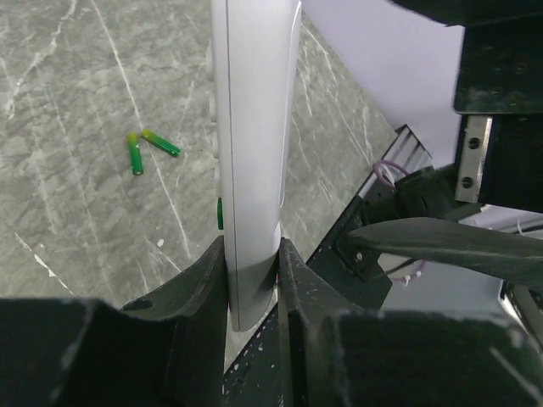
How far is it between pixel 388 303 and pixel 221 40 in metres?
0.474

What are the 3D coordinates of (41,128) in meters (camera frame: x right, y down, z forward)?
(-0.208, -0.070, 0.299)

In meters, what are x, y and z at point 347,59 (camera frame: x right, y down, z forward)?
(0.157, -0.297, 0.672)

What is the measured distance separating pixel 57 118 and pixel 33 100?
0.079 feet

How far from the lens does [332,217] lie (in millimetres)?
472

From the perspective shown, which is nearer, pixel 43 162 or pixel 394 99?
pixel 43 162

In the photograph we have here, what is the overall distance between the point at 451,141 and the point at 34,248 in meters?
0.706

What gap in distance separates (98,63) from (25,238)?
0.659 ft

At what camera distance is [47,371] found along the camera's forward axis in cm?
2.8

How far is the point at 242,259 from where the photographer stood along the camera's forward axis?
0.112m

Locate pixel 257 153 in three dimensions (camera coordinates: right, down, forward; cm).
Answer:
(-0.3, -1.4, 8.8)

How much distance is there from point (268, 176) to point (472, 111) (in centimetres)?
12.1

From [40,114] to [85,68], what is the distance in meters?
0.074

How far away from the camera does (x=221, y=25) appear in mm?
67

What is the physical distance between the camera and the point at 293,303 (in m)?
0.078

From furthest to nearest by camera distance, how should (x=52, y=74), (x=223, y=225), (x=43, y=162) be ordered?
(x=52, y=74)
(x=43, y=162)
(x=223, y=225)

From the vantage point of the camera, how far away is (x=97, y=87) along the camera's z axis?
0.343 m

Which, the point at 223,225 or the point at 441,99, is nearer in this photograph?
the point at 223,225

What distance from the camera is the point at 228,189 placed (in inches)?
3.72

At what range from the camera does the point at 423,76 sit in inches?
24.48

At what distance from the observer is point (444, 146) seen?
0.682m

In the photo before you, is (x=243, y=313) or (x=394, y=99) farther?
(x=394, y=99)

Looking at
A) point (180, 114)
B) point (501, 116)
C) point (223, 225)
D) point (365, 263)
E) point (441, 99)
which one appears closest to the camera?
point (223, 225)
